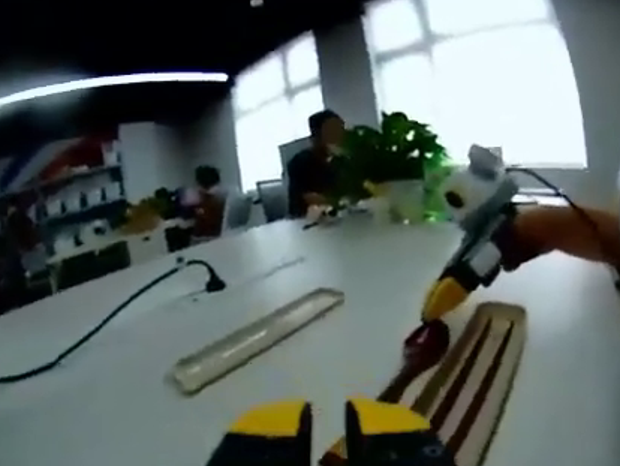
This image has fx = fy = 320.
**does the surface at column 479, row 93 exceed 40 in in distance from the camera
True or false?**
True

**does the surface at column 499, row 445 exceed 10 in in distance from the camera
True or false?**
False

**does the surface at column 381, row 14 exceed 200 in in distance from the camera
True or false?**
False

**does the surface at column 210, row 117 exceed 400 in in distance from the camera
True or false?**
False

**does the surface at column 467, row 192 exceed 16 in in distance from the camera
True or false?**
False

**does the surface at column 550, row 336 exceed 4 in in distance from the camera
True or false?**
True

